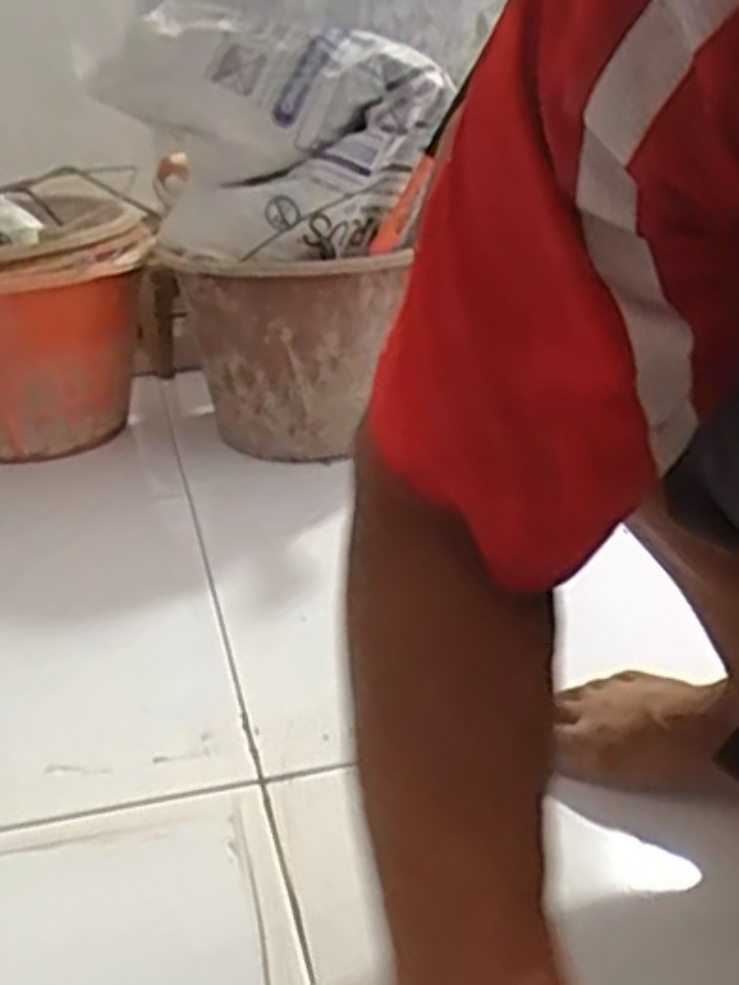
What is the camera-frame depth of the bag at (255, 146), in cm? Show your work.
Edge pixels: (89, 89), (455, 89)
Physical size across the view ≈ 32.2 cm
Size in pixels = 455 - 89 = 366 px
Focal length ≈ 1070 px
Depth = focal length × physical size / size in pixels = 1070 × 32.2 / 366 = 94.1 cm
